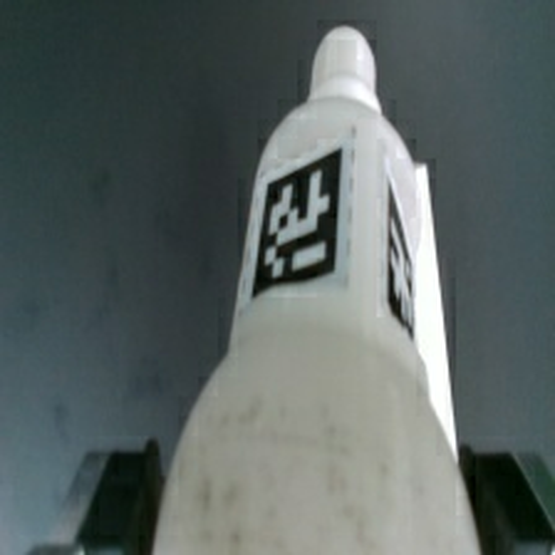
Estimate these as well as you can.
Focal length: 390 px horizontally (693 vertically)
The distance from the camera to the point at (139, 244) comes out to 192 millimetres.
From the camera's viewpoint, the closer of the point at (434, 375) and the point at (514, 372) is the point at (434, 375).
The distance from the camera to the point at (457, 122) is 211 millimetres.
Of the pair the point at (496, 432) and the point at (16, 375), the one farther out is the point at (496, 432).
The distance from the camera to the point at (486, 179) comes out to 217 millimetres.
A straight line from the point at (16, 375) to the point at (496, 432) would be 263 millimetres long.
